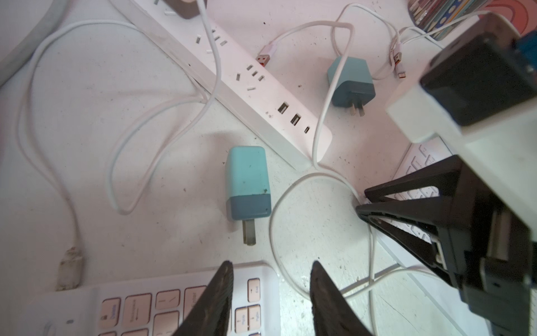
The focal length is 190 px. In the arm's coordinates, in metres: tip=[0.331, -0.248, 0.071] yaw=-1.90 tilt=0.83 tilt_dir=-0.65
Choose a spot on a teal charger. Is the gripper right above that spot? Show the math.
Teal charger: pixel (249, 204)
Going straight down, the gripper lands at: (245, 256)
Gap right in the image ≈ -0.008 m (measured parallel to the ground, though from here the point appears right of the landing spot)
Gap up in the image ≈ 0.032 m
Image right, in the arm's axes = (cos(yaw), sin(yaw)) = (cos(-1.90), sin(-1.90)) = (-0.323, -0.946)
Image up, in the arm's axes = (-sin(yaw), cos(yaw)) = (0.946, -0.323)
Move = gap right · image right + gap up · image up = -0.008 · (-0.323, -0.946) + 0.032 · (0.946, -0.323) = (0.033, -0.003) m
Goal = tip + move = (0.331, -0.248) + (0.033, -0.003) = (0.364, -0.251) m
Distance to move = √(0.033² + (-0.003)²) = 0.033 m
Lined up (within 0.02 m)? 0.033 ≥ 0.02, so no
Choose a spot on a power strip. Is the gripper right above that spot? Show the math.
Power strip: pixel (252, 93)
Going straight down, the gripper lands at: (245, 256)
Gap right in the image ≈ -0.005 m (measured parallel to the ground, though from here the point appears right of the landing spot)
Gap up in the image ≈ 0.119 m
Image right, in the arm's axes = (cos(yaw), sin(yaw)) = (cos(-1.90), sin(-1.90)) = (-0.323, -0.946)
Image up, in the arm's axes = (-sin(yaw), cos(yaw)) = (0.946, -0.323)
Move = gap right · image right + gap up · image up = -0.005 · (-0.323, -0.946) + 0.119 · (0.946, -0.323) = (0.114, -0.034) m
Goal = tip + move = (0.331, -0.248) + (0.114, -0.034) = (0.445, -0.282) m
Distance to move = √(0.114² + (-0.034)²) = 0.119 m
Lined up (within 0.02 m)? 0.119 ≥ 0.02, so no
